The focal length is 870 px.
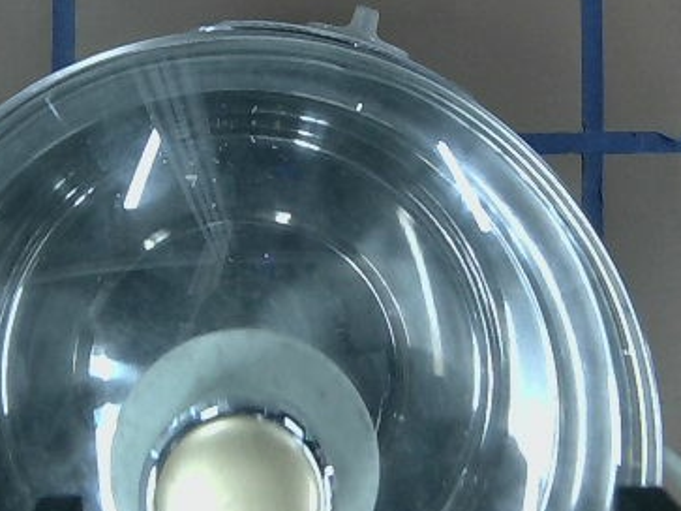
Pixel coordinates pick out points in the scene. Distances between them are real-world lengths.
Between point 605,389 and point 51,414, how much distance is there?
198 mm

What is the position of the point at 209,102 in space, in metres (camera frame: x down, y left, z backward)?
(-0.050, 0.043, -0.281)

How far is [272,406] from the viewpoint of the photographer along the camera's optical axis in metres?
0.214

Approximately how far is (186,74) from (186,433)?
118 mm

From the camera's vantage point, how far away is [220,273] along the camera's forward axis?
13.80 inches

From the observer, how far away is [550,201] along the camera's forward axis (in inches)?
10.59

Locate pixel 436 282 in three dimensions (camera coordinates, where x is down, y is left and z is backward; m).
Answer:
(0.010, -0.036, -0.338)

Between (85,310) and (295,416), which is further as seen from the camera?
(85,310)

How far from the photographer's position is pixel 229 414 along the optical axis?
0.206m

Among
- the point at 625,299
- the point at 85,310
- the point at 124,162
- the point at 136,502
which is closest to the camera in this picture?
the point at 136,502

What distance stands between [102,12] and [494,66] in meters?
0.181

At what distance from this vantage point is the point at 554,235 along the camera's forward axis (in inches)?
10.79

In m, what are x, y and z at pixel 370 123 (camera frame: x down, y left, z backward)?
(-0.044, -0.010, -0.288)

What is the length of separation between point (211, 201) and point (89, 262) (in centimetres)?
5.2

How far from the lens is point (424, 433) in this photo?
1.128 feet

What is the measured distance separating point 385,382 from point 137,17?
19.5cm

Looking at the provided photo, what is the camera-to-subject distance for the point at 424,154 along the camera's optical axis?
0.293 metres

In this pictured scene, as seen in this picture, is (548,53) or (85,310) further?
(548,53)

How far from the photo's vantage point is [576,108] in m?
0.407

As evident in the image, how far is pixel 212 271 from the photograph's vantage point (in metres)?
0.350

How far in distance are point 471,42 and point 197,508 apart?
0.882 ft

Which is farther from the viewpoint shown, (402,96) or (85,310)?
(85,310)

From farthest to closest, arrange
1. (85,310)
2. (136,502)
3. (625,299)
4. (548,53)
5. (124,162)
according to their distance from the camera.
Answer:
(548,53) → (85,310) → (124,162) → (625,299) → (136,502)
